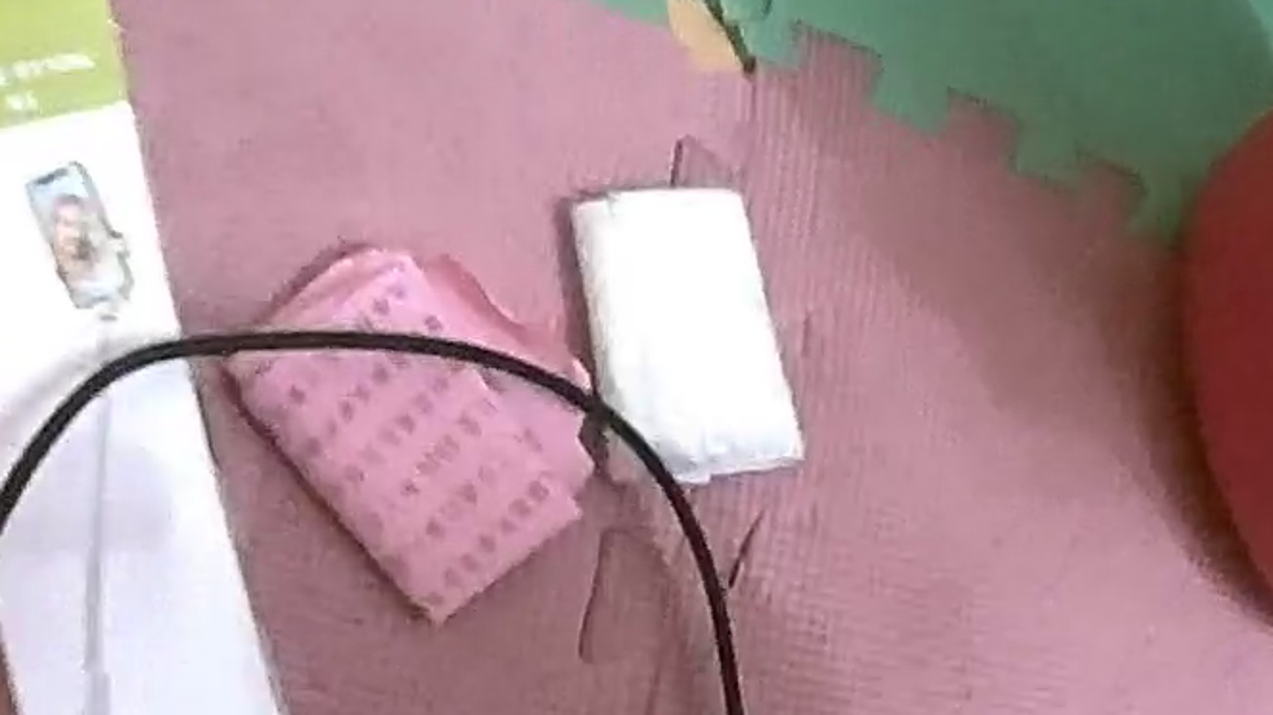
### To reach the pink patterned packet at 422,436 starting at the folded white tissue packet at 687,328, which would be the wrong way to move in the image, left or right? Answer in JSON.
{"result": "right"}

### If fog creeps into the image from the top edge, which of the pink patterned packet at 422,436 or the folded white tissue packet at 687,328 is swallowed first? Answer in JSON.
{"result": "the folded white tissue packet"}

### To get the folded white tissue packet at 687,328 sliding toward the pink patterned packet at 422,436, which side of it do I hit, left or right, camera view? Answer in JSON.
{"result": "right"}

